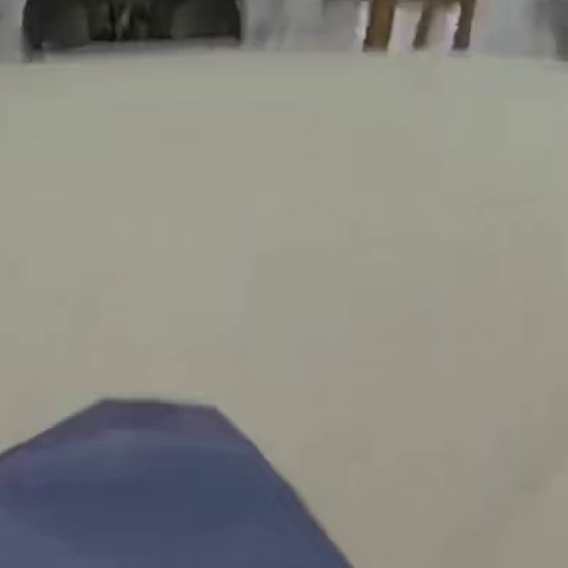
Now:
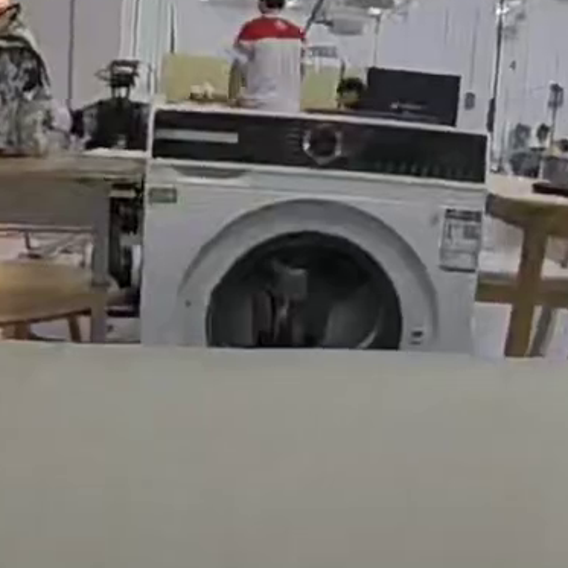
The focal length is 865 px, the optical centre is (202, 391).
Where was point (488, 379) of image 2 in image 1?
[315, 77]
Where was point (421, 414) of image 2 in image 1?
[220, 120]
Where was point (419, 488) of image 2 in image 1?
[194, 209]
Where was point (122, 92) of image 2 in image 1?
out of view
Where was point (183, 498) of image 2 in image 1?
out of view
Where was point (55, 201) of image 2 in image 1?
out of view
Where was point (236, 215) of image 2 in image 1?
out of view
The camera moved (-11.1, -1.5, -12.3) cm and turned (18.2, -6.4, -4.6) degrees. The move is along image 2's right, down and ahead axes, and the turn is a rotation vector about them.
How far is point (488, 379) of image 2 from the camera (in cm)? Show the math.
Match in image 1: (315, 77)
Lens distortion: too large to triangulate
Depth ≈ 94.8 cm
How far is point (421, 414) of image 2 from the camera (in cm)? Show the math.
Match in image 1: (220, 120)
Lens distortion: too large to triangulate
Depth ≈ 81.8 cm
